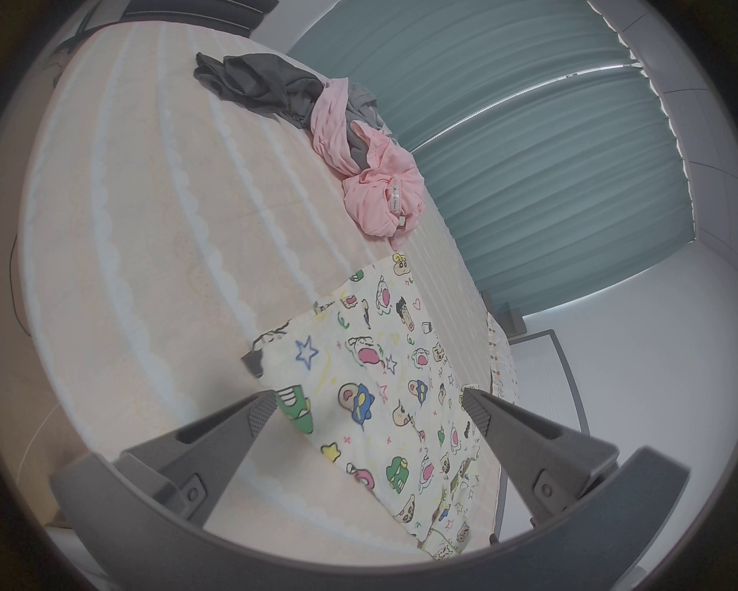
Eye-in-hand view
Question: What depth would a depth sensor at the camera report for point column 360, row 398?
Answer: About 20 cm.

Question: Tell me: point column 532, row 353 or point column 260, row 139, which is nearer the camera?
Answer: Point column 260, row 139.

Question: Relative to the camera, is point column 208, row 391 farther off than point column 523, row 247? Yes or no?
Answer: No.

Question: Work out which of point column 220, row 364 and point column 455, row 360 is closer to the camera.
Answer: Point column 220, row 364.

Question: What distance is there between point column 360, row 398 and point column 523, row 247?
Answer: About 169 cm.

